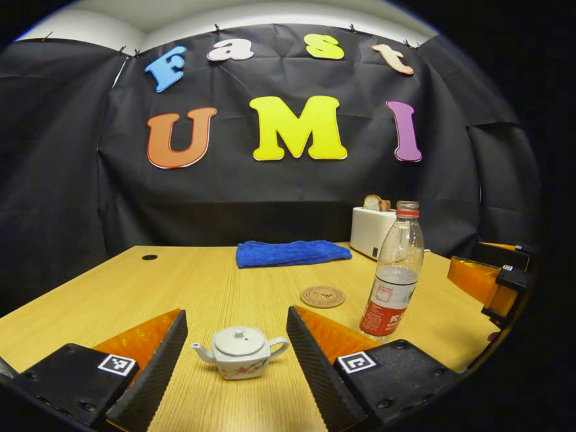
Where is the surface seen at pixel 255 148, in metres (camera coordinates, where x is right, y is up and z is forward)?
(-0.111, 0.285, 0.739)

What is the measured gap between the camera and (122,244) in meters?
0.700

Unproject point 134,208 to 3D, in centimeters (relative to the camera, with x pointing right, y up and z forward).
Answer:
(-62.8, 4.5, 70.5)

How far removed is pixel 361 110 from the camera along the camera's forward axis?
726 millimetres

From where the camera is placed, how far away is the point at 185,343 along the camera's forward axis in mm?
214

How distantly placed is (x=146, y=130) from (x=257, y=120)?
487 mm

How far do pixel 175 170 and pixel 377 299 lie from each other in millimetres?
803

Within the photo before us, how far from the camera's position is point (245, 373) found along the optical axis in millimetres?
156

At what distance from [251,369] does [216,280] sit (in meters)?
0.327

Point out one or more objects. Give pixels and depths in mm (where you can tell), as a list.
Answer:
- folded blue towel (291, 252): 617 mm
- small white teapot (241, 353): 152 mm
- clear water bottle (394, 270)
- round cork coaster (323, 296): 387 mm
- wooden table (215, 287): 417 mm

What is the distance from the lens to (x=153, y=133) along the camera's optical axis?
70.1cm

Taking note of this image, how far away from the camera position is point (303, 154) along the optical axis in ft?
2.444

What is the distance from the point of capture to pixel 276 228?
0.760m

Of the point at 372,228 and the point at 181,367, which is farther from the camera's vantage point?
the point at 372,228

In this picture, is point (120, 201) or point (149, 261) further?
point (120, 201)

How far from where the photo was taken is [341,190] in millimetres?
752

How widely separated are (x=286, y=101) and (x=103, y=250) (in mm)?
1068

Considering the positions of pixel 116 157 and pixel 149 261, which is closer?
pixel 149 261
